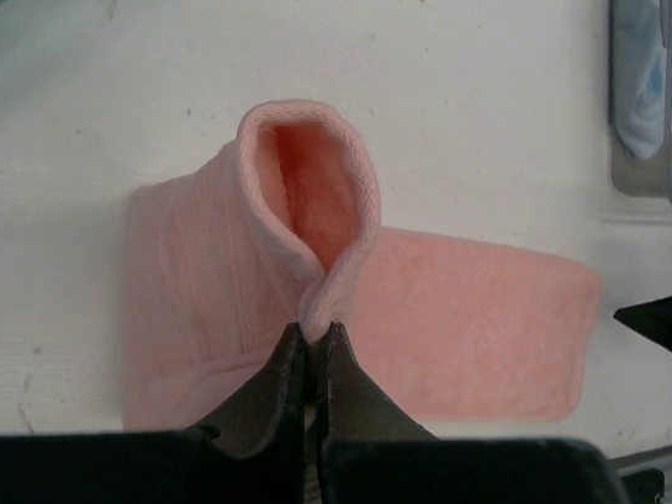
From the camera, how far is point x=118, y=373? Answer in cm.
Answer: 35.3 cm, roughly.
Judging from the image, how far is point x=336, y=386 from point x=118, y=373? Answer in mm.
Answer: roughly 308 mm
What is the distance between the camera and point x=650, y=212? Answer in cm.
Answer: About 60.5 cm from the camera.
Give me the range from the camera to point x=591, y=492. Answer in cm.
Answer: I'd estimate 3.1 cm.
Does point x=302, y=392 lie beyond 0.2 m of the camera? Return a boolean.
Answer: False
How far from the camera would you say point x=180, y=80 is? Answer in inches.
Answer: About 14.3 in.
